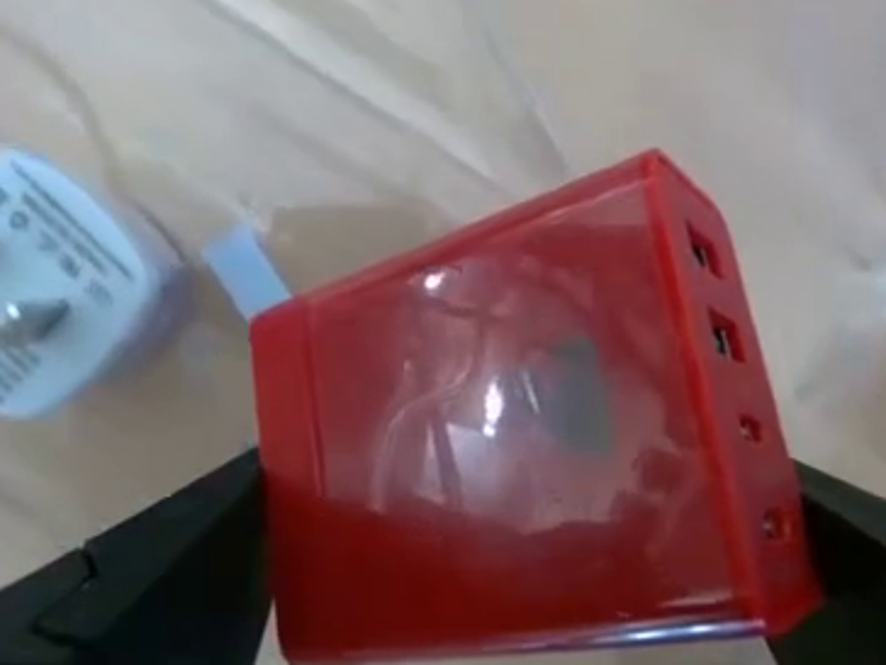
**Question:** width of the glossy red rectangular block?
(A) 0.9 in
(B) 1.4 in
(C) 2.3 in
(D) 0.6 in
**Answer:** C

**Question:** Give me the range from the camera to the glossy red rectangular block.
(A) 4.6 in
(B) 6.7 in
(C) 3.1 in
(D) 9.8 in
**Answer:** C

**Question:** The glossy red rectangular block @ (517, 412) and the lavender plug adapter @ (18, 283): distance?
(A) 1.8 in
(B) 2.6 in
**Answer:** B

